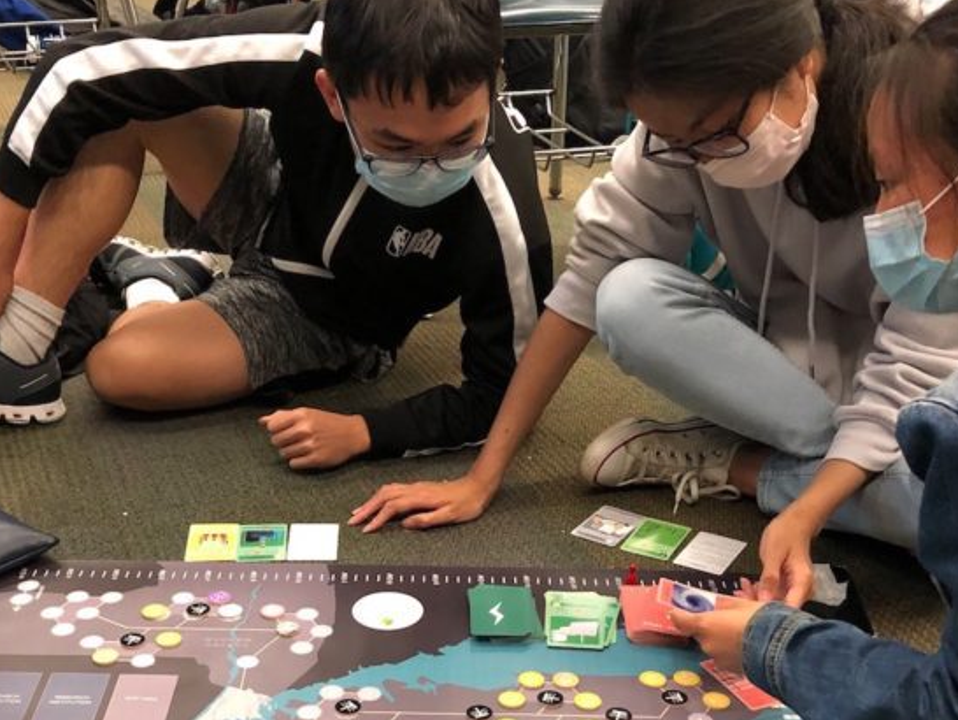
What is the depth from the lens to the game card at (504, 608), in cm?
135.7
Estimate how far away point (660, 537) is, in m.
1.563
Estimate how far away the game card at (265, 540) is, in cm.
151.1
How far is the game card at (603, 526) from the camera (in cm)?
158.7
